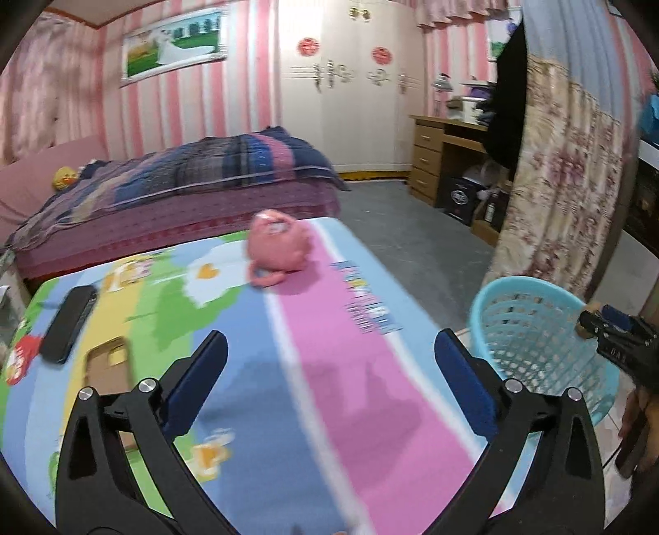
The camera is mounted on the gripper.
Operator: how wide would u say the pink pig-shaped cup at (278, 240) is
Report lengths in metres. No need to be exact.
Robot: Something like 0.09 m.
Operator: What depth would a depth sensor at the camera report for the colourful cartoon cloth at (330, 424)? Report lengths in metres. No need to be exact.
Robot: Estimated at 0.18 m.
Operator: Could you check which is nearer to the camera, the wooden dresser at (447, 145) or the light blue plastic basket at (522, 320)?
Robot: The light blue plastic basket.
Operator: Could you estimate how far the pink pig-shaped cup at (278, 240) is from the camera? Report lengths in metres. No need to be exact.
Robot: The depth is 0.31 m.
